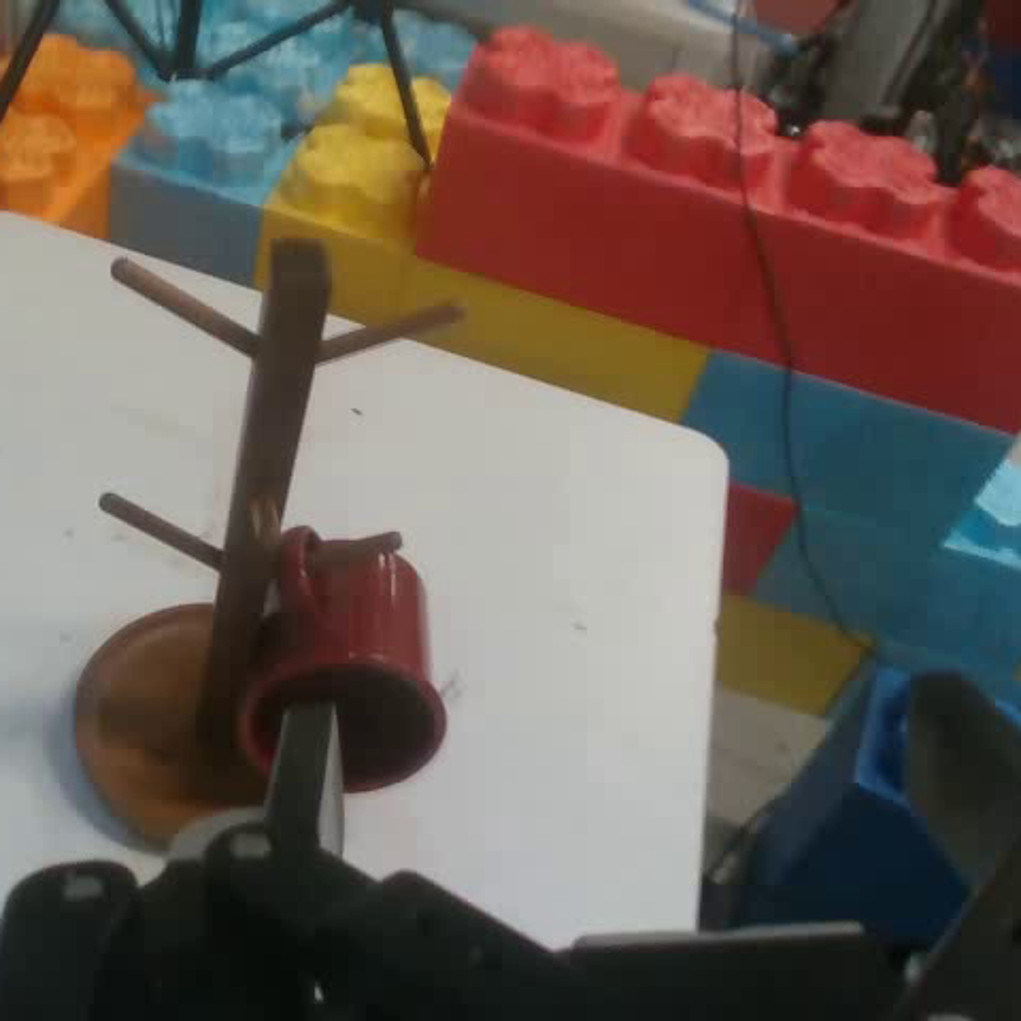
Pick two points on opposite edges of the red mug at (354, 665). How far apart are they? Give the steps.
True span ≈ 8.2 cm
Endpoints: (261, 643), (431, 684)
Span in the image = √((431 - 261)² + (684 - 643)²) = 175 px
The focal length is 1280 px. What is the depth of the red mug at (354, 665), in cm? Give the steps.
Distance from the camera = focal length · true span / span in the image = 1280 · 8.2 / 175 = 60.0 cm
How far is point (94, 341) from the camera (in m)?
0.894
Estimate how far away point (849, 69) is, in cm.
212.5
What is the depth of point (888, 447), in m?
1.239
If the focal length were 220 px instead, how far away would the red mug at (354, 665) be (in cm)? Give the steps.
Distance from the camera = focal length · true span / span in the image = 220 · 8.2 / 175 = 10.3 cm
